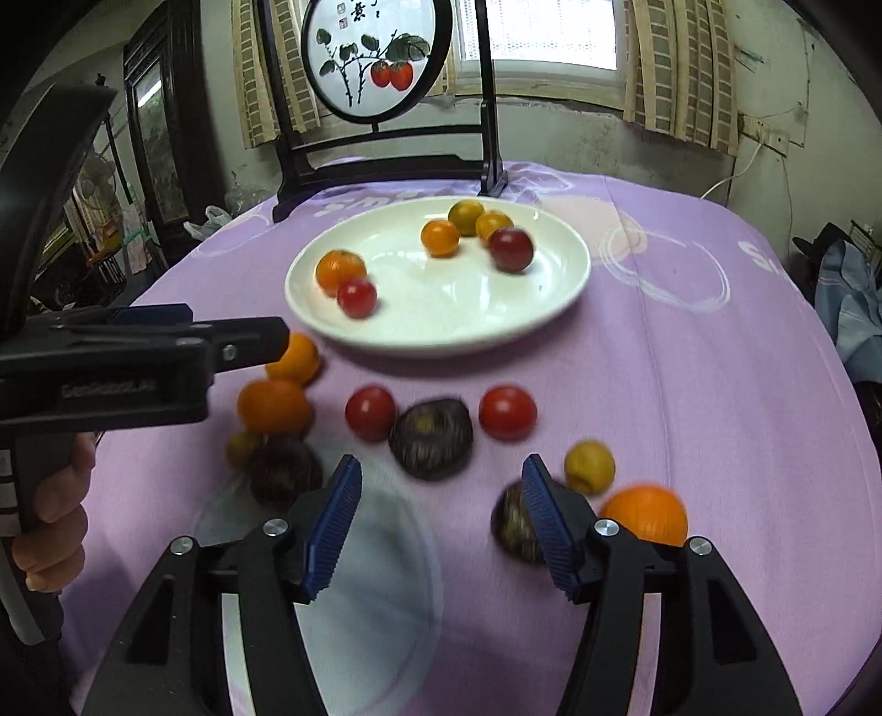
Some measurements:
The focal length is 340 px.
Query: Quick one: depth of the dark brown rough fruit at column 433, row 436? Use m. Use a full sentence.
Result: The z-distance from the camera to the dark brown rough fruit at column 433, row 436 is 0.165 meters.
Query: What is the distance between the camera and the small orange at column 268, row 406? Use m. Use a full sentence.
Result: The camera's distance to the small orange at column 268, row 406 comes out to 0.169 meters.
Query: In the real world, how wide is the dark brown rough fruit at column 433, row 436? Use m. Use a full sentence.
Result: The dark brown rough fruit at column 433, row 436 has a width of 0.042 meters.
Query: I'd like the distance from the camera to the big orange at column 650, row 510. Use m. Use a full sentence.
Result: The distance from the camera to the big orange at column 650, row 510 is 0.108 meters.
